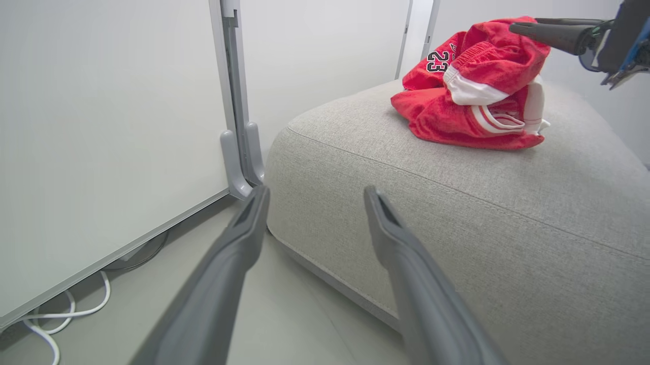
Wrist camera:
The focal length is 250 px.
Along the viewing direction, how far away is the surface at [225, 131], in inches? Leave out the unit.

24.1

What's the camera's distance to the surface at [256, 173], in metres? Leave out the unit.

0.724

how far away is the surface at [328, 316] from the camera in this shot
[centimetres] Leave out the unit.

47.5

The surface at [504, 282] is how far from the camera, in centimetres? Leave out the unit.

24.4

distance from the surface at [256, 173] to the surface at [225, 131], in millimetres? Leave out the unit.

160

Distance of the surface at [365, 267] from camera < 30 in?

yes

